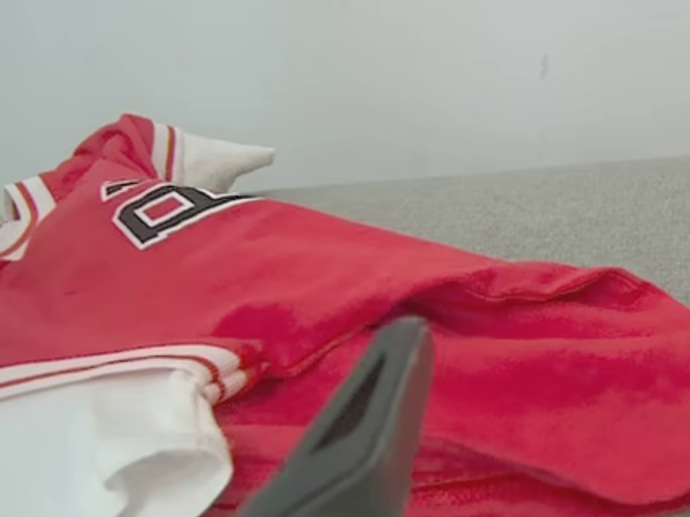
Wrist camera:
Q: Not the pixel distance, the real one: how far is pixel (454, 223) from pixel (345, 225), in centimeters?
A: approximately 8.4 cm
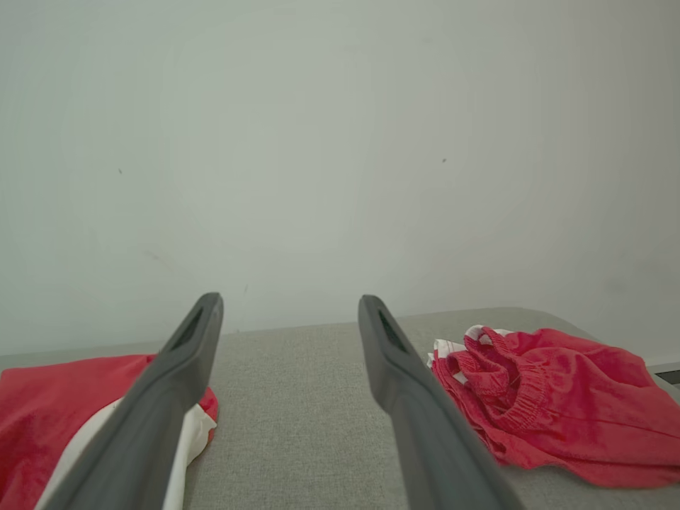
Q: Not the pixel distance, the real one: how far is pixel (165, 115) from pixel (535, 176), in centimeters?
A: approximately 64.1 cm
